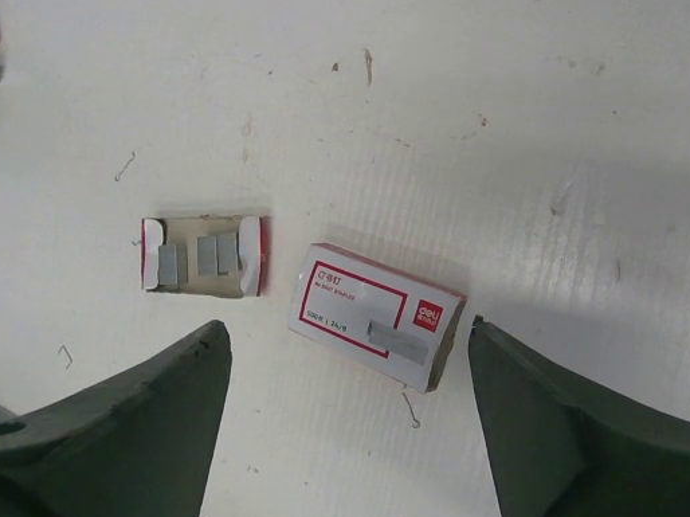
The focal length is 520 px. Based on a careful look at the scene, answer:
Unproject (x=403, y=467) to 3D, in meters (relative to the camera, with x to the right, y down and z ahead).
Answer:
(0.024, 0.087, 0.213)

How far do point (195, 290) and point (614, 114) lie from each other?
0.20 m

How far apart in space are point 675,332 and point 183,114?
9.49 inches

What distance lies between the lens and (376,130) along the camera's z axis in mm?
220

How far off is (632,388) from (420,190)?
0.10m

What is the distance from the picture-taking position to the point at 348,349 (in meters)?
0.21

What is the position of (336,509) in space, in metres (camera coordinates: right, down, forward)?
(-0.004, 0.111, 0.228)

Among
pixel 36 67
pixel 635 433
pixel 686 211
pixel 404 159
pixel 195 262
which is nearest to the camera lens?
pixel 635 433

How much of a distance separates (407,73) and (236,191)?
0.323 ft

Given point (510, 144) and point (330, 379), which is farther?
point (330, 379)

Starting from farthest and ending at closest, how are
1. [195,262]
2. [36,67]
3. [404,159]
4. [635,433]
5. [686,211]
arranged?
[36,67] → [195,262] → [404,159] → [686,211] → [635,433]

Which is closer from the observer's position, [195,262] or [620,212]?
[620,212]

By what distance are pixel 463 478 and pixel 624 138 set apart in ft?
0.45

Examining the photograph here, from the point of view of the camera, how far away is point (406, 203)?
0.701 ft

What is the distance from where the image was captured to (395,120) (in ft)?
0.71

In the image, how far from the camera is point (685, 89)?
0.17 metres

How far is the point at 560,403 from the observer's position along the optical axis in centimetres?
8.6

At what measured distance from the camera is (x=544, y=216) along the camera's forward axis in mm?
187

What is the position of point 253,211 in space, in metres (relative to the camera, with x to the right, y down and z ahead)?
(-0.044, -0.022, 0.252)

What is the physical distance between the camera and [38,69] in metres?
0.34

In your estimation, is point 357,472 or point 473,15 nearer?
point 473,15

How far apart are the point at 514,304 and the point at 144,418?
142mm

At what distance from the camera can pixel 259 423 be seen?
0.817ft
